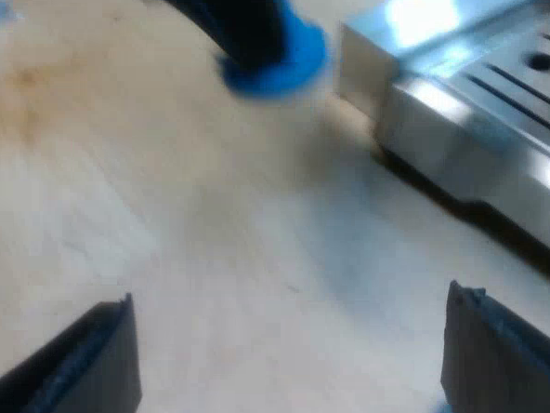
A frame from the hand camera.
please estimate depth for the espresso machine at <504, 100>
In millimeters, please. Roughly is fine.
The espresso machine at <504, 100> lies at roughly 288 mm from the camera.

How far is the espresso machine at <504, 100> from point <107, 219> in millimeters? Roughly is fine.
The vector from the espresso machine at <504, 100> to point <107, 219> has a length of 217 mm.

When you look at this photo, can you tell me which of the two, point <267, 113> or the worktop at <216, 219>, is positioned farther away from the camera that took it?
From the camera's viewpoint, the farther of point <267, 113> and the worktop at <216, 219> is point <267, 113>.

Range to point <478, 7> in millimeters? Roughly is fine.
Measured from the camera, point <478, 7> is 353 mm away.

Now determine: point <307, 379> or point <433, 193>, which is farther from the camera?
Of point <307, 379> and point <433, 193>, the camera is farther from point <433, 193>.

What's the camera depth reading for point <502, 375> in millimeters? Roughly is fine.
Seen from the camera, point <502, 375> lies at a depth of 89 mm.

